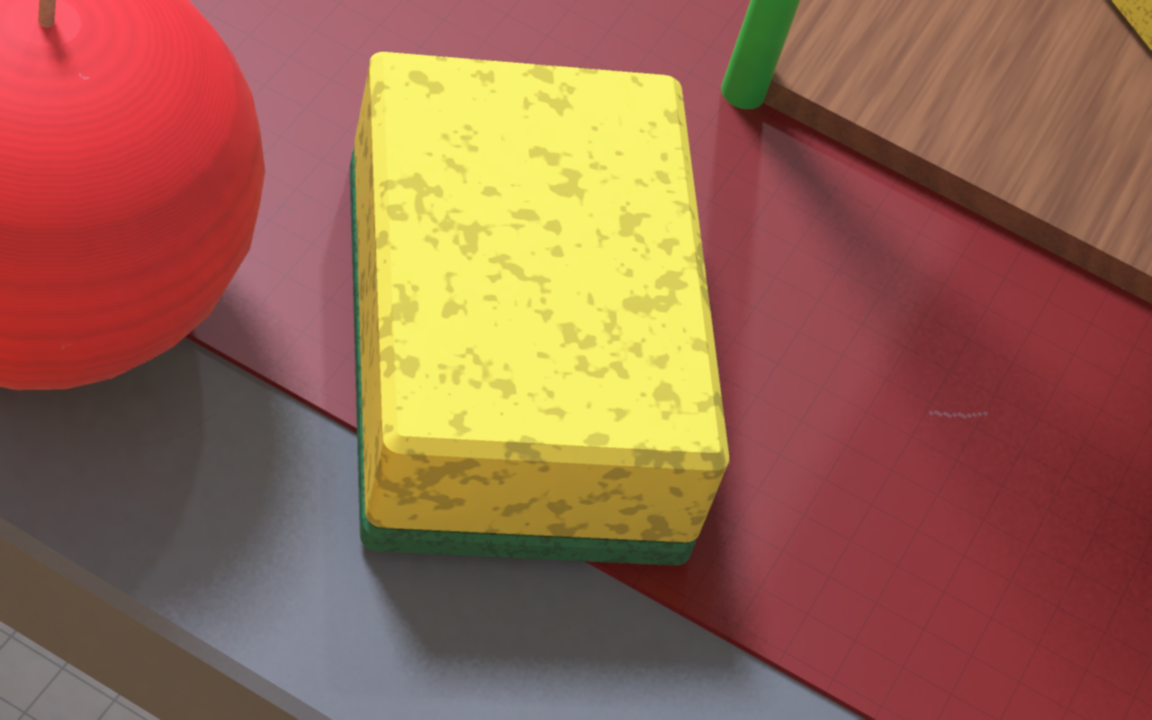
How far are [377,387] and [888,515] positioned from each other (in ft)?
0.312

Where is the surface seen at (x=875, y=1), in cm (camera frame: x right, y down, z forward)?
(5.9, -7.1, 53.5)

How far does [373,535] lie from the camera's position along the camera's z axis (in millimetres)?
437

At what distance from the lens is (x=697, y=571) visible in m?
0.452

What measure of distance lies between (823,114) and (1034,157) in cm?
4.1

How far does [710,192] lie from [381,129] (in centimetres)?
7.5

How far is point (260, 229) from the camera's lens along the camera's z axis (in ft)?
1.568

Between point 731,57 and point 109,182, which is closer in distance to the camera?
point 109,182

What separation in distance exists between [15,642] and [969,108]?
2.930 ft

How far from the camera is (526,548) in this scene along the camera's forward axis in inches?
17.44

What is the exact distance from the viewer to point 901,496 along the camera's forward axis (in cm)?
47.0

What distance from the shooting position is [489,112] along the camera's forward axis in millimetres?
464

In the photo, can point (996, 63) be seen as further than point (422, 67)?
Yes

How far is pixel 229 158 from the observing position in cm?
42.0

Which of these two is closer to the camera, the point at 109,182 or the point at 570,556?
the point at 109,182

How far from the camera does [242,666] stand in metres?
0.426

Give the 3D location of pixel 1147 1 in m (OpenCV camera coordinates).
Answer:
(0.113, -0.071, 0.536)
